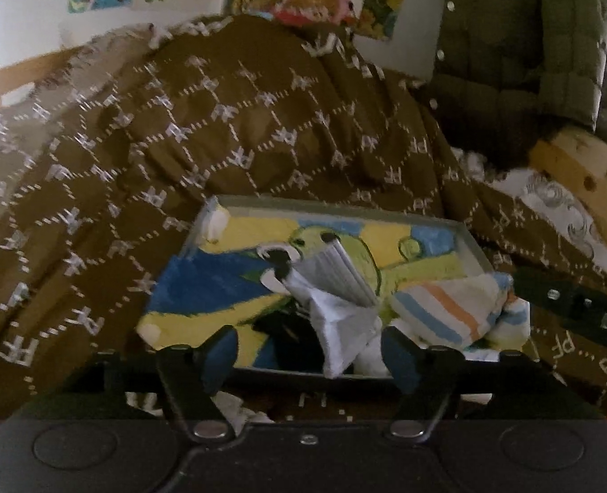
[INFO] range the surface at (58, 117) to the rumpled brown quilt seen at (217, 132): 0.26 m
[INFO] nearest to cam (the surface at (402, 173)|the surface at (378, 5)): the surface at (402, 173)
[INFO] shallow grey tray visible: Y
